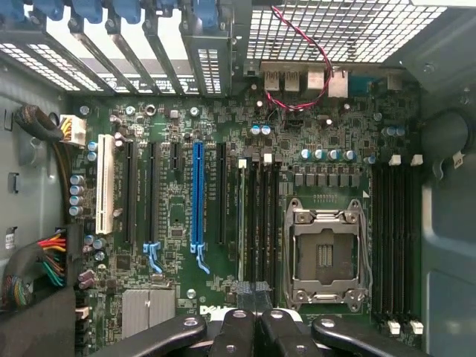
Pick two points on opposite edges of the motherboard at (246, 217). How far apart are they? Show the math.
Actual size: about 30.4 cm
Edge pixels: (84, 222), (417, 212)
Size in pixels = sqrt((417 - 84)^2 + (222 - 212)^2) = 333 px
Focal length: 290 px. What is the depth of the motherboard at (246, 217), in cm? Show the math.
Distance = focal length * actual size / size in pixels = 290 * 30.4 / 333 = 26.5 cm
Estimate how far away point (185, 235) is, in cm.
26.5
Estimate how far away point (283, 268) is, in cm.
26.4
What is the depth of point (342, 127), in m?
0.272
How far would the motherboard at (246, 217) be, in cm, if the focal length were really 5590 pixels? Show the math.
Distance = focal length * actual size / size in pixels = 5590 * 30.4 / 333 = 510.3 cm
